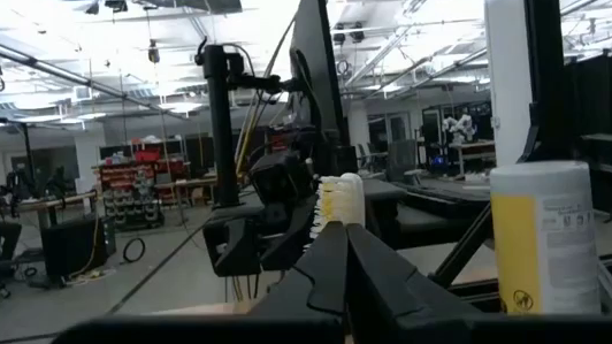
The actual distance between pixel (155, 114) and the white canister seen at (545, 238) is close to 18ft.
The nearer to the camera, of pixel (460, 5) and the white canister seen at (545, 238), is the white canister seen at (545, 238).
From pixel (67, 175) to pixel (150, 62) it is 6ft.
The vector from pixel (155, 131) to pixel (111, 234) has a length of 5ft.
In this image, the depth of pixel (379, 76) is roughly 17ft.
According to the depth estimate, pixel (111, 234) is 14ft from the camera.
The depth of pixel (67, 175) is 16ft.
